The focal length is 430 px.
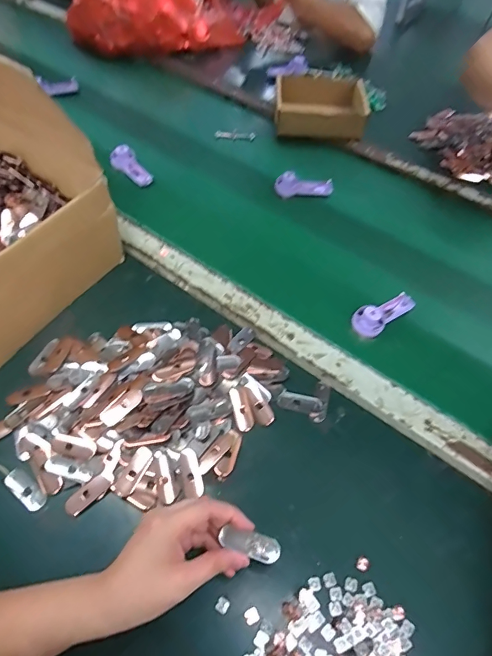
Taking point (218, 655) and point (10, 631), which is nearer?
point (10, 631)

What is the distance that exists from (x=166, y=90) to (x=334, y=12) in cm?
41.7

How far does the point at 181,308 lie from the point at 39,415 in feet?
0.681

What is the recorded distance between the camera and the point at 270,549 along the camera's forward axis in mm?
355

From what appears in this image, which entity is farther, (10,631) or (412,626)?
(412,626)

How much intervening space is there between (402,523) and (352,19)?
1.033 m

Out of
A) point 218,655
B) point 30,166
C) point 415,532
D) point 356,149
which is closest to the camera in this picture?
point 218,655

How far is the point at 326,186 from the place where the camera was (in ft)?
2.350

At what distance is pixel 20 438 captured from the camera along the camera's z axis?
0.455 m

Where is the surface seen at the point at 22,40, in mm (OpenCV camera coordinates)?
(-561, -722, 1084)

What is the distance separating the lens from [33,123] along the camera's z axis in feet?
1.641

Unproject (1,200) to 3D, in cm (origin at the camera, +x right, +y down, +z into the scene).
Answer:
(-31.1, -16.2, 55.1)

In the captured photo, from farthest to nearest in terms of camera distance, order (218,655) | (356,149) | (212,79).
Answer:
1. (212,79)
2. (356,149)
3. (218,655)

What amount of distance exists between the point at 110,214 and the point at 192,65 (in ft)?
1.966

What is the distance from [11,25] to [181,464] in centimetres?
121.6

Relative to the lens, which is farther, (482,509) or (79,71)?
(79,71)

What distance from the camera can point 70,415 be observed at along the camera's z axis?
467 mm

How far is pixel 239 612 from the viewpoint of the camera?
1.238 feet

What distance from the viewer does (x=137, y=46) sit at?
0.923 m

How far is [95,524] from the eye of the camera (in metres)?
0.413

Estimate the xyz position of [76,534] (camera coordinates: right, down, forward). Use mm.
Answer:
(-160, 195, 408)

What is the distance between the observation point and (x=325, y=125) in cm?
77.9

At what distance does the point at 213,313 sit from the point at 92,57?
79.5 centimetres
